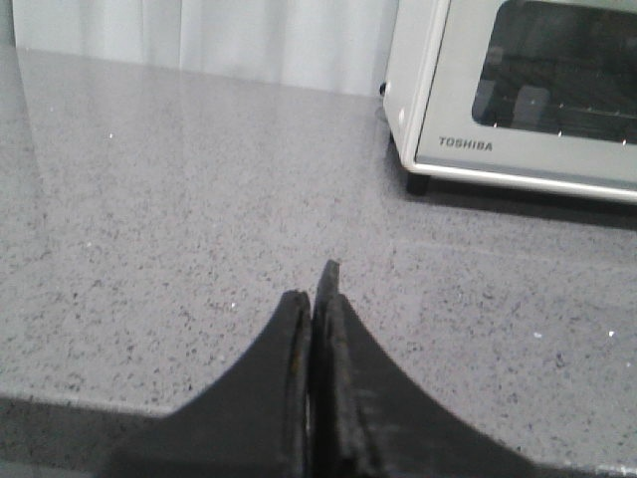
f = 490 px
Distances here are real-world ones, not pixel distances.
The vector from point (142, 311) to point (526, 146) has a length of 29.2 cm.
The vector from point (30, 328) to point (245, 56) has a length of 59.8 cm.
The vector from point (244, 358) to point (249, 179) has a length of 32.0 cm.
